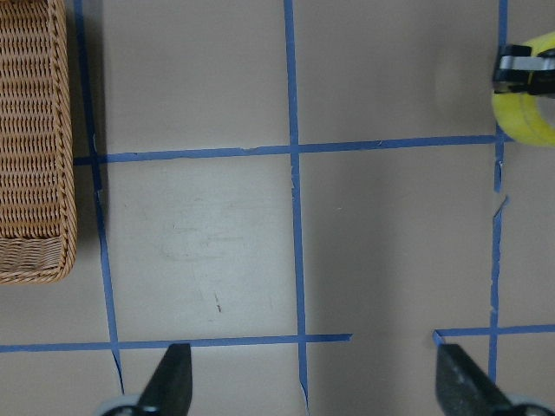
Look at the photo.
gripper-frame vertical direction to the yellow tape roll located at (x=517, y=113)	up
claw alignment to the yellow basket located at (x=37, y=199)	left 11.8 inches / up 1.4 inches
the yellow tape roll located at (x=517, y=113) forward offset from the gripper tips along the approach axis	9.2 inches
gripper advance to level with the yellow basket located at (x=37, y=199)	12.5 inches
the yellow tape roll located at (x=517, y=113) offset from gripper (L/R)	right 8.4 inches
